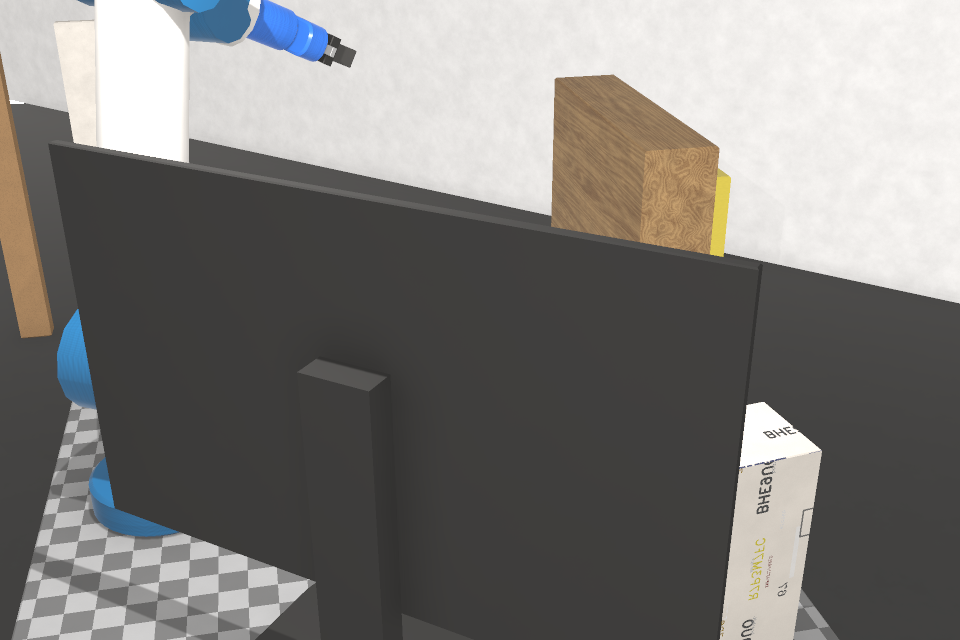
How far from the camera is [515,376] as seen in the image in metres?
0.65

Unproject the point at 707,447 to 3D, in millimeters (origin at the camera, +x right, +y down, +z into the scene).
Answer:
(127, 71, 603)

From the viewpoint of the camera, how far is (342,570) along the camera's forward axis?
0.75 m

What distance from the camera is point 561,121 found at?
2.80 meters

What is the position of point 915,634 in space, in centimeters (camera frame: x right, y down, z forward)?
(73.0, 52.7, 181.2)

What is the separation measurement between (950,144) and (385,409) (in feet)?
8.50

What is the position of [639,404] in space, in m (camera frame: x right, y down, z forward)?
(0.090, 0.048, 0.613)

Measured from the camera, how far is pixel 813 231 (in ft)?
10.39

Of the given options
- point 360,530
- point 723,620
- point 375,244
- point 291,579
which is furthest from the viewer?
point 291,579

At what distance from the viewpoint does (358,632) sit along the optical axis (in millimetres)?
767

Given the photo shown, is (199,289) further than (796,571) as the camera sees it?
No

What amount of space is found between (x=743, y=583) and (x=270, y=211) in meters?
0.43

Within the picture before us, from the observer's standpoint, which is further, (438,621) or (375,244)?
(438,621)

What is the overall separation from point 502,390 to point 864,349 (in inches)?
91.07

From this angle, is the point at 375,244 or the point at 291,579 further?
the point at 291,579

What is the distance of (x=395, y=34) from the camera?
3752 mm

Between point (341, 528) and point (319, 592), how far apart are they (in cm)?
6.8

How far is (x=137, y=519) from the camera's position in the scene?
3.232 ft

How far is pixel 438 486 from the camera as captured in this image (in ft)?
2.33

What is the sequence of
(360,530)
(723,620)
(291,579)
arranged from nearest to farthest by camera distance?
(360,530), (723,620), (291,579)

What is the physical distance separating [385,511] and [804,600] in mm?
403

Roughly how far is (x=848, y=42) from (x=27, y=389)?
7.530ft

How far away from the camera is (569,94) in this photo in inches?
106.56
